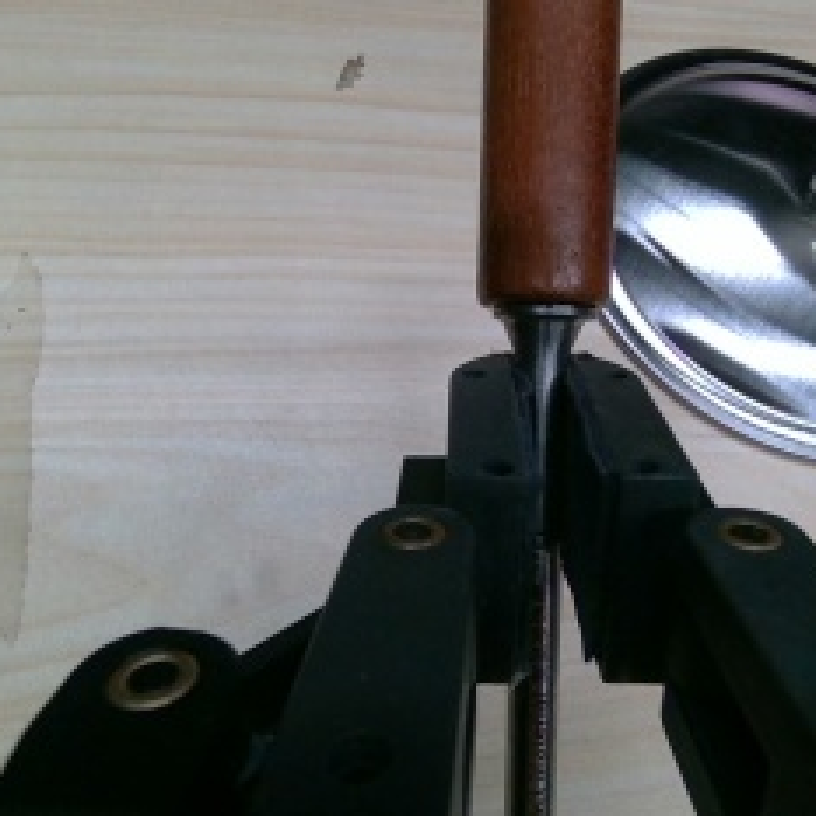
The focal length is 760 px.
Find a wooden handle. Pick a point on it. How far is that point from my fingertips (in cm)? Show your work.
Where the fingertips would meet: at (554, 434), depth: about 11.2 cm
Wooden handle: at (551, 36), depth: about 9.6 cm
Ahead = object depth - fingertip depth = 9.6 - 11.2 = -1.6 cm
Right of the fingertips: about -0.2 cm
Down from the fingertips: about -5.0 cm
Straight-line distance = sqrt(ahead^2 + right^2 + down^2) = sqrt((-1.6)^2 + (-0.2)^2 + (-5.0)^2) = 5.3 cm
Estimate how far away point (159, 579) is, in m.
0.16
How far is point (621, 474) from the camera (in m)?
0.08
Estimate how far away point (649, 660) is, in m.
0.09
